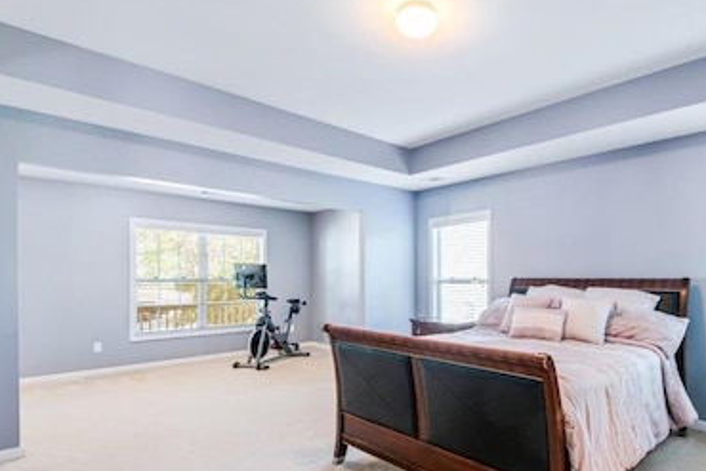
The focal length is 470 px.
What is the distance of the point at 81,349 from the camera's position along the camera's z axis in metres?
6.14

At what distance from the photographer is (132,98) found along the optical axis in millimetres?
3593

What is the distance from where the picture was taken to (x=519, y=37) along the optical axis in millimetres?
2959

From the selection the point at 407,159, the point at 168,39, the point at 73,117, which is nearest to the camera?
the point at 168,39

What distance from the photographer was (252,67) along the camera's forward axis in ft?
11.7

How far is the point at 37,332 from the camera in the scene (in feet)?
19.3

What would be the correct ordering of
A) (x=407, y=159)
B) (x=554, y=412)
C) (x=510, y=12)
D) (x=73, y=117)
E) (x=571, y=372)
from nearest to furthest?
1. (x=554, y=412)
2. (x=571, y=372)
3. (x=510, y=12)
4. (x=73, y=117)
5. (x=407, y=159)

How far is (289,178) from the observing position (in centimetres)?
526

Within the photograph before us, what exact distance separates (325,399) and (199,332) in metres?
3.12

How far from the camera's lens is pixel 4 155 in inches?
144

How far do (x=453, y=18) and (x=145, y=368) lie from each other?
5.76m

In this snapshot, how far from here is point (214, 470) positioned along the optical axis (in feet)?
9.90

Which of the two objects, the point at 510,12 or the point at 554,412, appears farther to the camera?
the point at 510,12

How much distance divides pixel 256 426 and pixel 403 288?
115 inches

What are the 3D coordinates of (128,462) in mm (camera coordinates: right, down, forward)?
(-1478, 1545, 3225)

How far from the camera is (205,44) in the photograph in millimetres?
3277

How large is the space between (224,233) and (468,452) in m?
5.83

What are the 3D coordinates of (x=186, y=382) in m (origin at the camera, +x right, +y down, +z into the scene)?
(-1.90, 1.75, 5.62)

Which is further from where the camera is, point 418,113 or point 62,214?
point 62,214

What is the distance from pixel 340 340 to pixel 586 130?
2.57 meters

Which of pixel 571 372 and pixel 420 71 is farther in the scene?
pixel 420 71

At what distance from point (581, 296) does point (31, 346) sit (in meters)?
6.06

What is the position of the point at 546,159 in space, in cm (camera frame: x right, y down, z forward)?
(194, -73, 457)
